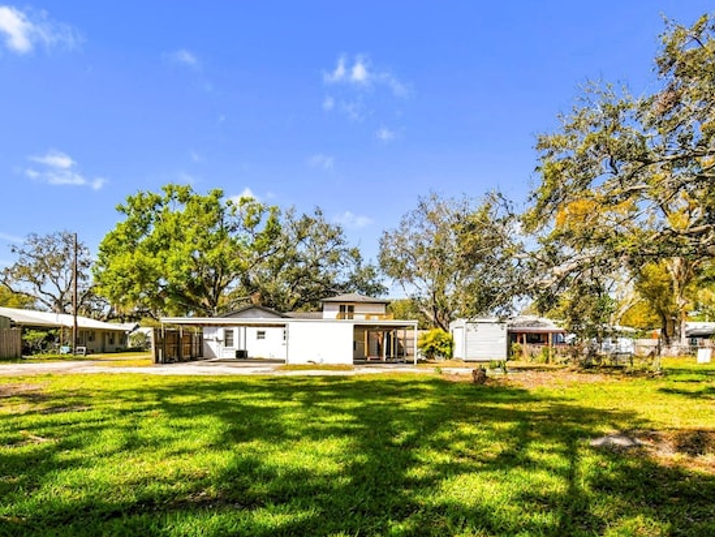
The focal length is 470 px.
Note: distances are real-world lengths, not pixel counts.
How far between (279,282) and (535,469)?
3619cm

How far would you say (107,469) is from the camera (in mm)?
4515

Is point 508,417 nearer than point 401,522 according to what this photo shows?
No

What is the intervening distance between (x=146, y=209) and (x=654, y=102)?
33.9 meters

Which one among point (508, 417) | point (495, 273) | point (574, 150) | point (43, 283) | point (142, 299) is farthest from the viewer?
point (43, 283)

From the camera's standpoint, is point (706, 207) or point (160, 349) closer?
point (706, 207)

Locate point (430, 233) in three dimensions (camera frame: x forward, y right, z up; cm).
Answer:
(3799, 585, 277)

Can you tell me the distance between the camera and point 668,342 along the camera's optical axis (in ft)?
118

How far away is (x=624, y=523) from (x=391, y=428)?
12.1 ft

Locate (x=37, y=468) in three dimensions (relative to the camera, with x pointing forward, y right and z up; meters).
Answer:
(4.53, -3.17, -1.98)

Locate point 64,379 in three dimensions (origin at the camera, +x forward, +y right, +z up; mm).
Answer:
(13487, -8613, -3274)

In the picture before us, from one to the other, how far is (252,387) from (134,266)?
23.7m

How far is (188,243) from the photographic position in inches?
1302

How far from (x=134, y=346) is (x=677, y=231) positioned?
43.0 meters

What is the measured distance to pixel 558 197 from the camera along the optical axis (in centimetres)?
1268

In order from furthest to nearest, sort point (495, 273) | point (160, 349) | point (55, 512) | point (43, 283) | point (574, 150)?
point (43, 283)
point (160, 349)
point (495, 273)
point (574, 150)
point (55, 512)

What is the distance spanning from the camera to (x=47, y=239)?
1736 inches

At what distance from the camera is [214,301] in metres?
35.7

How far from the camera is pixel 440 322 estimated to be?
129 ft

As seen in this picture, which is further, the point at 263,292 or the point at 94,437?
the point at 263,292

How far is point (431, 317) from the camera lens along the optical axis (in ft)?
130

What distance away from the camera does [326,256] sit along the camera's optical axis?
40.6 meters

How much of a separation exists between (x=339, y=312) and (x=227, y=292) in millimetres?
24041
